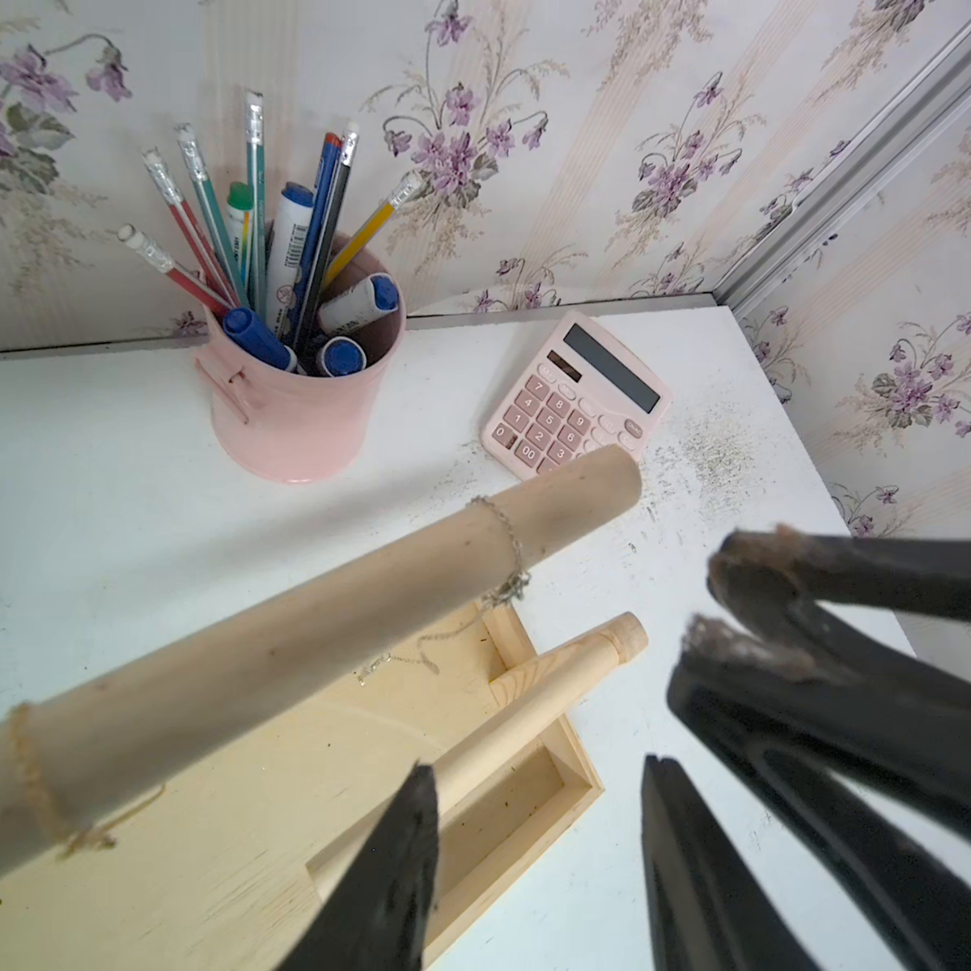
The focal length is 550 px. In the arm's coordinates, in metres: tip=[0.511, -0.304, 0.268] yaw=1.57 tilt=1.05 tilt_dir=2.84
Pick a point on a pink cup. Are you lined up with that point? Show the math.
Pink cup: at (286, 419)
Where the gripper would land if lowered straight down: (332, 798)
Gap right in the picture ≈ -0.063 m
Gap up in the picture ≈ 0.159 m
Picture right, in the arm's axes = (cos(yaw), sin(yaw)) = (cos(1.57), sin(1.57)) = (0.001, 1.000)
Picture up, in the arm's axes = (-sin(yaw), cos(yaw)) = (-1.000, 0.001)
Move = gap right * picture right + gap up * picture up = -0.063 * (0.001, 1.000) + 0.159 * (-1.000, 0.001) = (-0.159, -0.063) m
Goal = tip + move = (0.511, -0.304) + (-0.159, -0.063) = (0.352, -0.367) m
Distance to move = sqrt((-0.159)^2 + (-0.063)^2) = 0.171 m
Lined up (within 0.02 m)? 0.171 >= 0.02, so no
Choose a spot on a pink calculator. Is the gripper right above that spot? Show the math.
Pink calculator: at (588, 399)
Where the gripper would land if lowered straight down: (332, 798)
Gap right in the picture ≈ 0.150 m
Gap up in the picture ≈ 0.276 m
Picture right, in the arm's axes = (cos(yaw), sin(yaw)) = (cos(1.57), sin(1.57)) = (0.001, 1.000)
Picture up, in the arm's axes = (-sin(yaw), cos(yaw)) = (-1.000, 0.001)
Move = gap right * picture right + gap up * picture up = 0.150 * (0.001, 1.000) + 0.276 * (-1.000, 0.001) = (-0.276, 0.150) m
Goal = tip + move = (0.511, -0.304) + (-0.276, 0.150) = (0.235, -0.154) m
Distance to move = sqrt((-0.276)^2 + 0.150^2) = 0.314 m
Lined up (within 0.02 m)? 0.314 >= 0.02, so no
